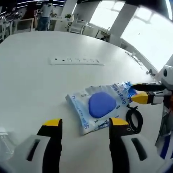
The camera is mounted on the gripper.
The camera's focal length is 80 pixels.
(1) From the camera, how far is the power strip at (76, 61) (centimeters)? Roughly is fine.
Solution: 34 cm
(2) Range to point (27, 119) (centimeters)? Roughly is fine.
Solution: 13 cm
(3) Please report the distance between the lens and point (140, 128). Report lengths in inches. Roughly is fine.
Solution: 8 in
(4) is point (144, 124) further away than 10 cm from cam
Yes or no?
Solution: yes
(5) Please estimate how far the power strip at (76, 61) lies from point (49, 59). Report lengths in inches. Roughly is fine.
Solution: 5 in
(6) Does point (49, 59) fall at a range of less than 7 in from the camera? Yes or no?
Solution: no
